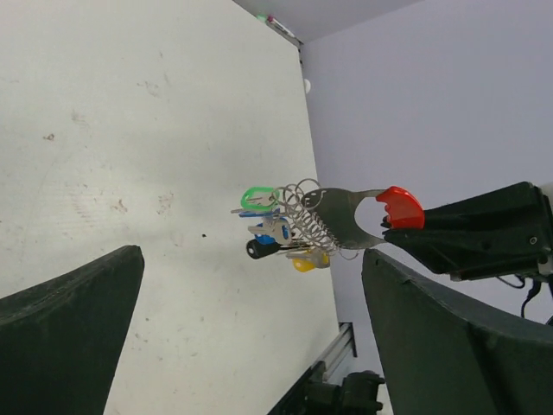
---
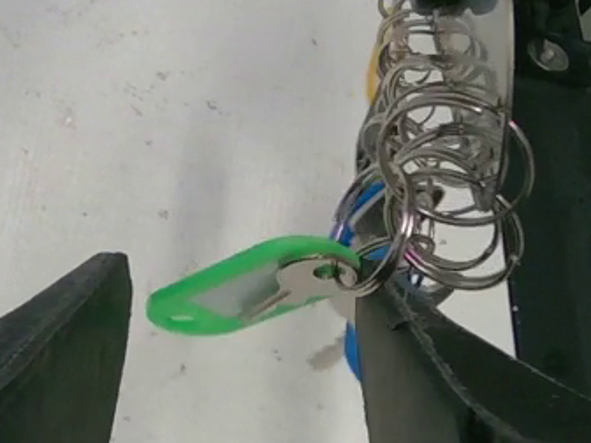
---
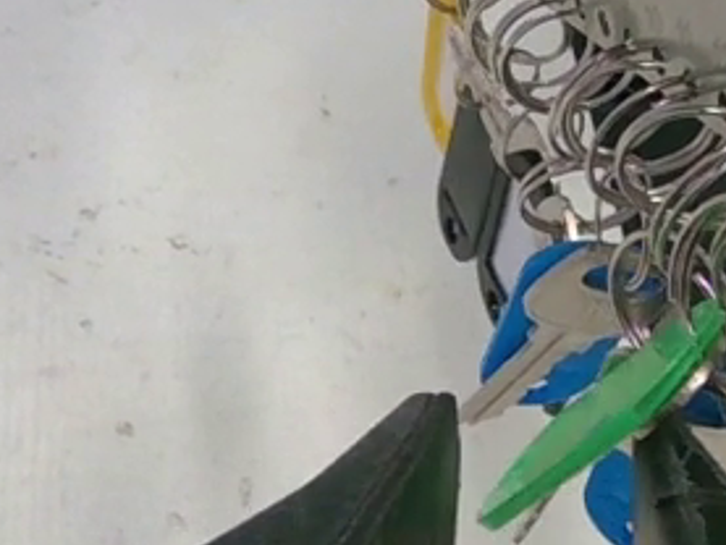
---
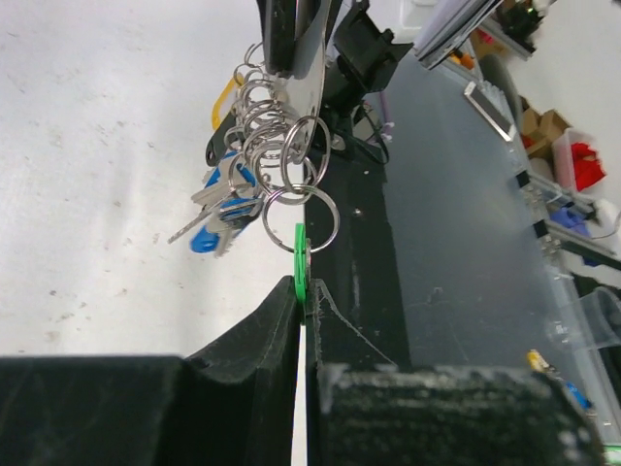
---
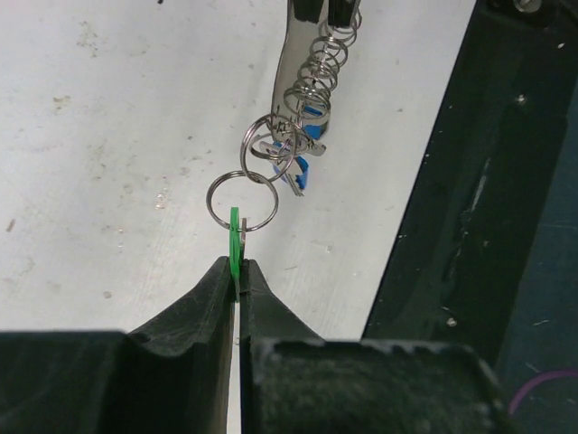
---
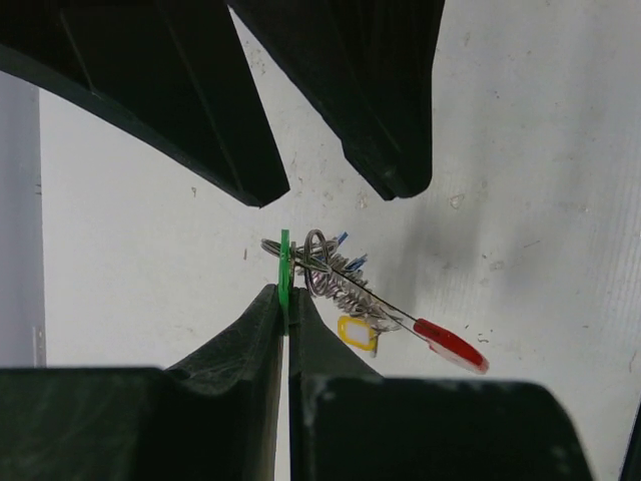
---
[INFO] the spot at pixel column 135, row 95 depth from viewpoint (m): 0.104
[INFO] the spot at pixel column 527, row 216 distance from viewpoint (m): 0.329
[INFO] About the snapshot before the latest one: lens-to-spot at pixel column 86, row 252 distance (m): 0.346
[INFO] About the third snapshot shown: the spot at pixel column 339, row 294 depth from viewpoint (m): 0.433
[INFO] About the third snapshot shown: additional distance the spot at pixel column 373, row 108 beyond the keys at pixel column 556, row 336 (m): 0.322
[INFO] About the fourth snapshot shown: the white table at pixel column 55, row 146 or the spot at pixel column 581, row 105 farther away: spot at pixel column 581, row 105
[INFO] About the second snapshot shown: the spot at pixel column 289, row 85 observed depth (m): 0.456
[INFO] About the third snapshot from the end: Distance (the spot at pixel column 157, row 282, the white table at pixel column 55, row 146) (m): 0.150
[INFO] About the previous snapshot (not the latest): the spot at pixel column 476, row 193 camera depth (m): 0.413
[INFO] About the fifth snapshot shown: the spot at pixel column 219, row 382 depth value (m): 0.095
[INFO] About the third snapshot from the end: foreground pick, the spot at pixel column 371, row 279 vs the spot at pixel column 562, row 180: spot at pixel column 371, row 279
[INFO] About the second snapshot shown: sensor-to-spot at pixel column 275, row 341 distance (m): 0.373
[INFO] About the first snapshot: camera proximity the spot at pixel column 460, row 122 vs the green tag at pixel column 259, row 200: green tag at pixel column 259, row 200
